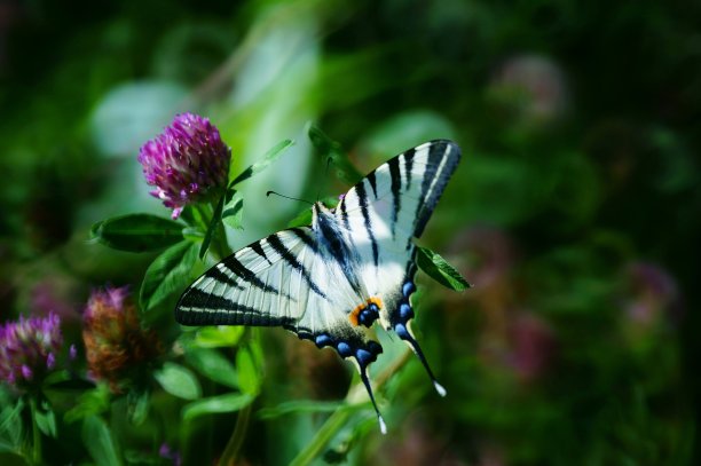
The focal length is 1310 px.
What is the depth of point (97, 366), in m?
0.27
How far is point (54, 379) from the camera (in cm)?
26.7
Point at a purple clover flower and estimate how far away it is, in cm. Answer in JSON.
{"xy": [186, 162], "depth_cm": 25.7}
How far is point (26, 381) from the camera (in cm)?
26.6
